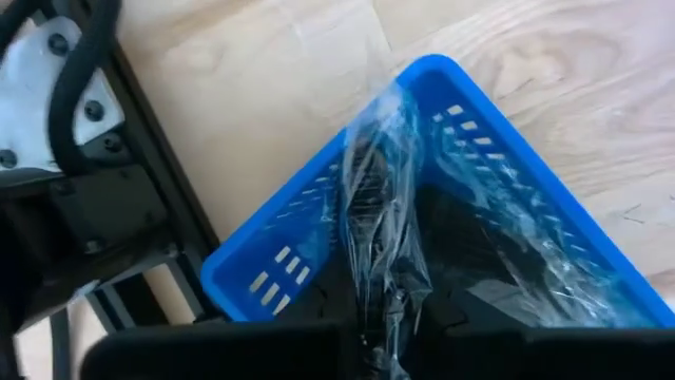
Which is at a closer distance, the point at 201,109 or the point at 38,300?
the point at 38,300

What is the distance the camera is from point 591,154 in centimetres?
13.9

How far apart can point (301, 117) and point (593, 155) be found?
12.4 centimetres

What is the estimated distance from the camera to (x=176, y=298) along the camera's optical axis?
0.595 ft

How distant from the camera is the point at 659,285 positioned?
0.148m

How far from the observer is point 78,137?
0.144 metres

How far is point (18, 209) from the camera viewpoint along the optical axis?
9.8 centimetres

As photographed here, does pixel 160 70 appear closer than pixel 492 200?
No

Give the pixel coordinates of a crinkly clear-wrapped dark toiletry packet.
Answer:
[382,227]

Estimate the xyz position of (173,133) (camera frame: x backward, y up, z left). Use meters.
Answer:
(-0.168, 0.030, 0.082)

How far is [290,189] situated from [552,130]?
0.362ft

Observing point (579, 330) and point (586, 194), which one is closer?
point (579, 330)

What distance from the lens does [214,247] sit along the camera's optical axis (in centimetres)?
16.5

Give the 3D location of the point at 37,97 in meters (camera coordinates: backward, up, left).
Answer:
(-0.143, 0.041, 0.128)

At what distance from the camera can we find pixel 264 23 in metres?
0.147

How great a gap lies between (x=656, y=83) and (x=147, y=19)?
21.4 cm

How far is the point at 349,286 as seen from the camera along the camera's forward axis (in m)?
0.075

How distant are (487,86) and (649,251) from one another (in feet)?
0.328
